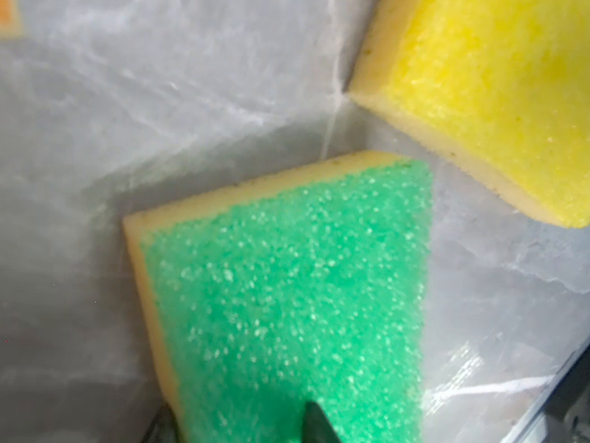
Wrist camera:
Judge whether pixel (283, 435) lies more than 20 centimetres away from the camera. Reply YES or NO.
NO
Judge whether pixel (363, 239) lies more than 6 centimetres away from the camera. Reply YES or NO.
YES
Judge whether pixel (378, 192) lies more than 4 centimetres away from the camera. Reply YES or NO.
YES
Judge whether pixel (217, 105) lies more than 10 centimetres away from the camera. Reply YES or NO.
NO
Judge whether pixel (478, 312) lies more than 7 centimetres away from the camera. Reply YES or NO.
YES
